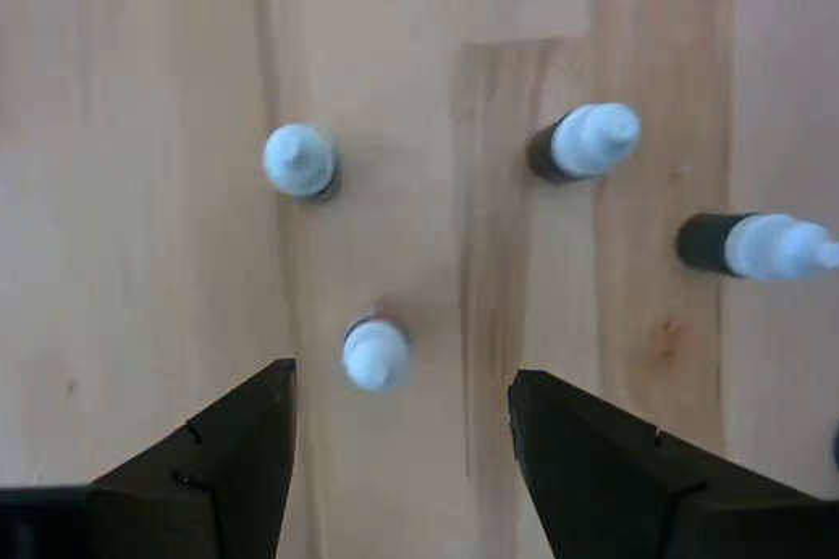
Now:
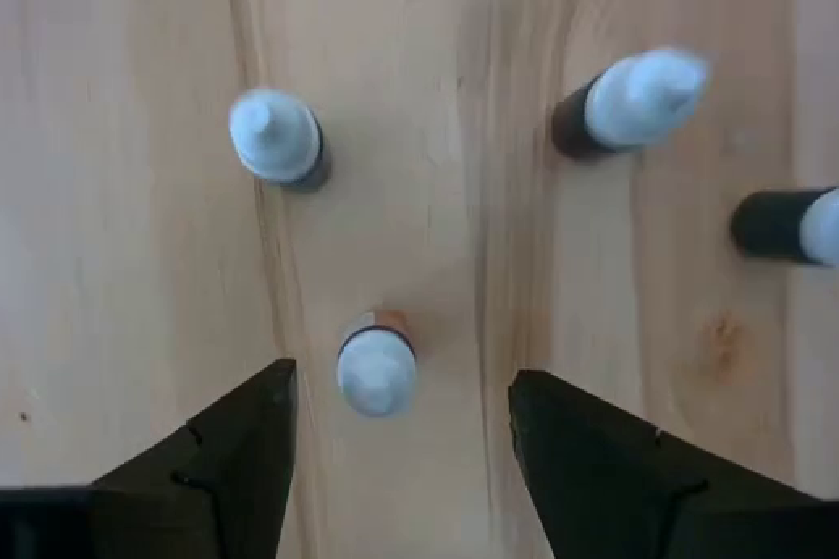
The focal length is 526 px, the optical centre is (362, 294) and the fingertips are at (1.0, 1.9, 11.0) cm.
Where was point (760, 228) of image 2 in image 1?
[697, 245]
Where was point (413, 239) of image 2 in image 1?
[408, 245]
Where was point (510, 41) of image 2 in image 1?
[495, 78]
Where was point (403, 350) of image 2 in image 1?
[398, 340]
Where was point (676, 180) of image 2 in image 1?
[630, 202]
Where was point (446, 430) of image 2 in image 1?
[432, 408]
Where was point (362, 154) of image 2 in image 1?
[369, 171]
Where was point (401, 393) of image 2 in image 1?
[395, 376]
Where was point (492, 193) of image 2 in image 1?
[476, 207]
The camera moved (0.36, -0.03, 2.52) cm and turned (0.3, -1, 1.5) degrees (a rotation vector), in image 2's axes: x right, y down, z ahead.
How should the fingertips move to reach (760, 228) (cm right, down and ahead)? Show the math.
Same point in image 1: (697, 245)
Lens distortion: small
Without the rotation = (697, 245) rotated by (-0.3, 1, -1.5) degrees = (708, 238)
Disparity in x = 708 - 760 = -52 px
Pixels from centre = 708 - 362 = 346 px
Depth = (focal length × move right - pixels from centre × move ahead) / disparity = (526 × 0.36 - 346 × 2.52) / (-52) = (189.36 - 871.92) / (-52) = -682.56 / (-52) = 13.1 cm
Right of the camera ≈ 10.1 cm
Down from the camera ≈ -1.7 cm
From the fingertips = (right, down, depth) - fingertips = (10.1, -1.7, 13.1) - (1.0, 1.9, 11.0) = (9.1, -3.6, 2.1) cm
If I closed now, would that point be between the fingertips? no
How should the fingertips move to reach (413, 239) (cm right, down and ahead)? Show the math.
Same point in image 1: (408, 245)
Lens distortion: small
Without the rotation = (408, 245) rotated by (-0.3, 1, -1.5) degrees = (416, 246)
Disparity in y = 246 - 239 = 7 px, too small to triangulate
Depth by eye ≈ 14.4 cm
Right of the camera = (x - centre x) × depth / focal length = (413 - 362) × 14.4 / 526 = 1.4 cm
Down from the camera = (y - centre y) × depth / focal length = (239 - 294) × 14.4 / 526 = -1.5 cm
From the fingertips = (right, down, depth) - fingertips = (1.4, -1.5, 14.4) - (1.0, 1.9, 11.0) = (0.4, -3.4, 3.4) cm
If I closed now, would that point be between the fingertips? no
